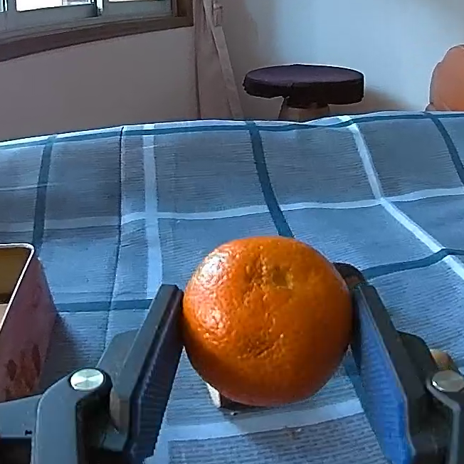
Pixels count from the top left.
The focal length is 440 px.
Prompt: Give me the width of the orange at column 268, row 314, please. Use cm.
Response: 4.3

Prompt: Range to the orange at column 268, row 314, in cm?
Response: 9.9

